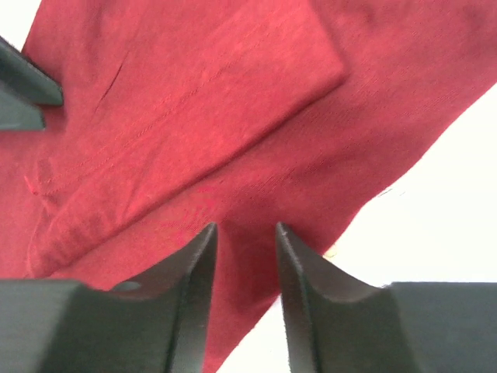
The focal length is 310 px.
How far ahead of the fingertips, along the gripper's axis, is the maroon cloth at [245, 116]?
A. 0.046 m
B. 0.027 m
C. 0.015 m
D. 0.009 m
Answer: A
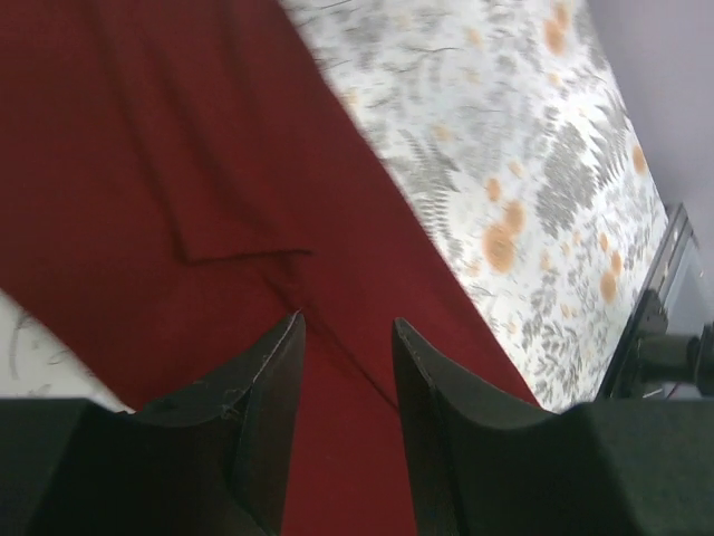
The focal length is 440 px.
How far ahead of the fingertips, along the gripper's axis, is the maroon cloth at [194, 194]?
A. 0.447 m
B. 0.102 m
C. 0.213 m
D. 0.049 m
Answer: B
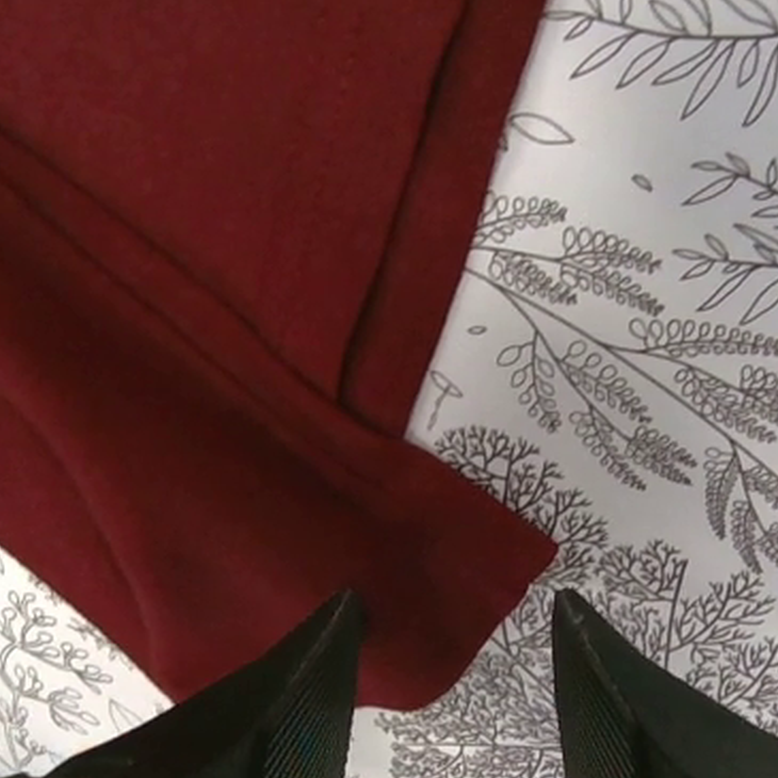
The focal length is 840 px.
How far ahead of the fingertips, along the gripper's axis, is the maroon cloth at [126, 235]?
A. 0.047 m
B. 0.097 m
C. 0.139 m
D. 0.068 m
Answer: A
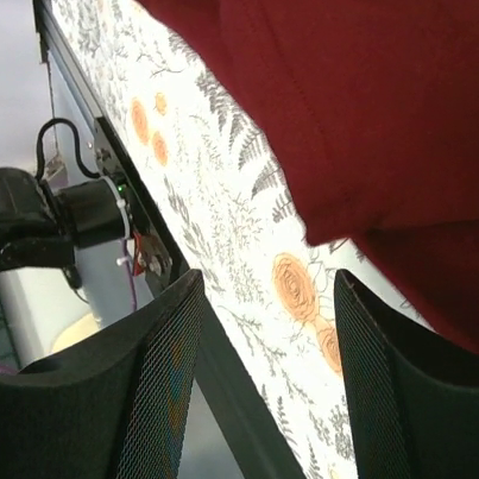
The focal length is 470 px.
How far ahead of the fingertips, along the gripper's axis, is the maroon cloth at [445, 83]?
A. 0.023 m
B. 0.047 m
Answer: A
